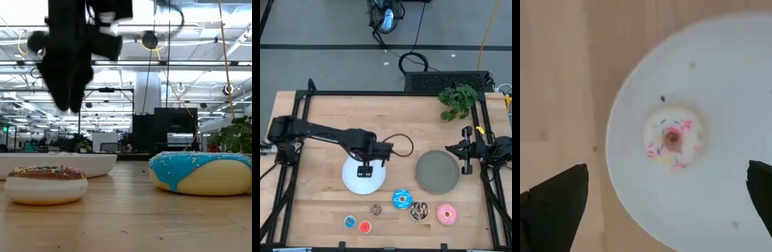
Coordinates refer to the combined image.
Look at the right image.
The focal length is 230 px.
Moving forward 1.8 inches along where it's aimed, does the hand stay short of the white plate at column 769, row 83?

yes

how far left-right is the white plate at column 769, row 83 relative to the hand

8.4 centimetres right

